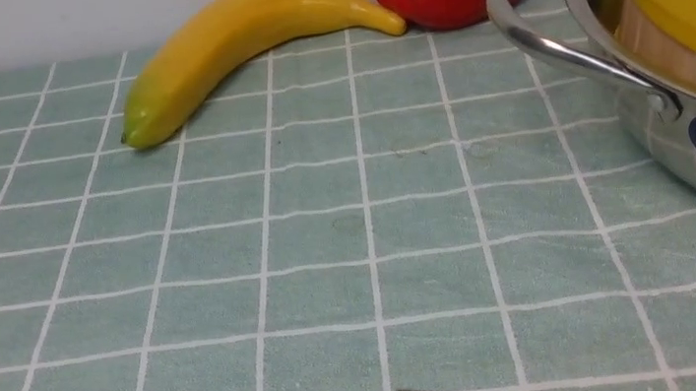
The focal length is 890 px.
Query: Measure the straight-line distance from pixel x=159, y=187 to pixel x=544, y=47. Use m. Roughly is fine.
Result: 0.20
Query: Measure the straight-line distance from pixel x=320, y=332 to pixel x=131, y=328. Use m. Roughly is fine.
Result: 0.08
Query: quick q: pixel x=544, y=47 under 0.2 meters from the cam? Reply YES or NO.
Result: NO
